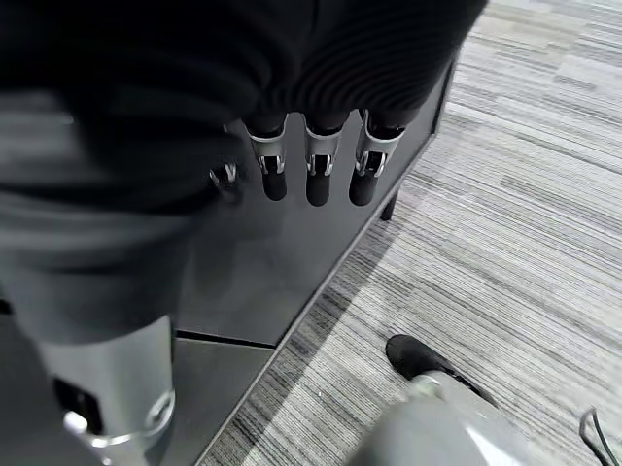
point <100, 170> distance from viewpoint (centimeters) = 4.3
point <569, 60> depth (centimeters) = 72.2
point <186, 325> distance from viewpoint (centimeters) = 20.0
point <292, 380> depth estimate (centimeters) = 58.5
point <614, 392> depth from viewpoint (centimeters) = 46.1
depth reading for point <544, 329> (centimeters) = 51.9
